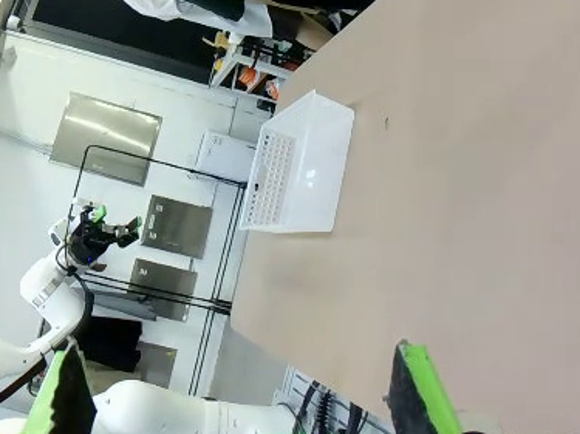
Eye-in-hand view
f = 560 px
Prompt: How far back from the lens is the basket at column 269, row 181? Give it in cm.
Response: 101.6 cm

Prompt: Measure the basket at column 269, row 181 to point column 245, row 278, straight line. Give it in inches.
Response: 10.6 in

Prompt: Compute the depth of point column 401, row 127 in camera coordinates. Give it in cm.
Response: 68.7 cm

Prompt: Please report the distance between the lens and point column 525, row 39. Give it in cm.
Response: 48.3 cm

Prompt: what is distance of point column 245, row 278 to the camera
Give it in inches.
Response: 46.8 in

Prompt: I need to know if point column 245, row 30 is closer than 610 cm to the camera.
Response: Yes

